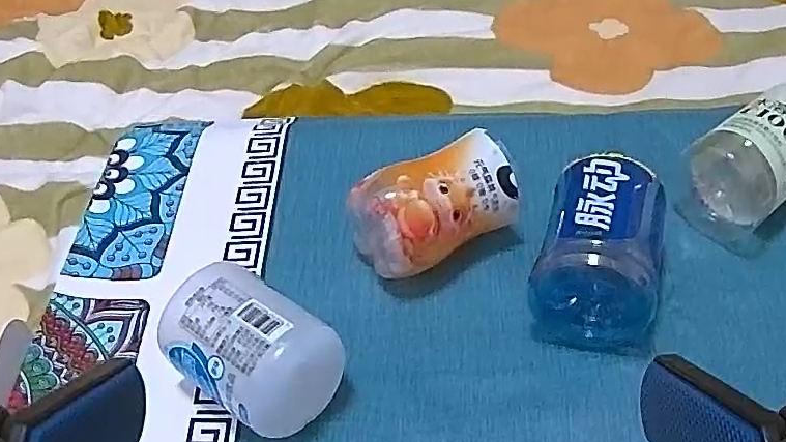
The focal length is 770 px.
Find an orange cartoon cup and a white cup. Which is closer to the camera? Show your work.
Orange cartoon cup: at (435, 201), depth ≈ 40.1 cm
White cup: at (251, 348), depth ≈ 33.0 cm
Compare the depths: 33.0 < 40.1
Closer to the camera: white cup
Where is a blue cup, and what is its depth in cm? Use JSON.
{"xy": [601, 258], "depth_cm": 35.3}
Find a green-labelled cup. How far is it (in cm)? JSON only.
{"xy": [761, 165], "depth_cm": 40.4}
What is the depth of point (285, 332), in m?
0.334
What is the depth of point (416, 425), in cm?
36.1
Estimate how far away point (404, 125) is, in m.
0.539
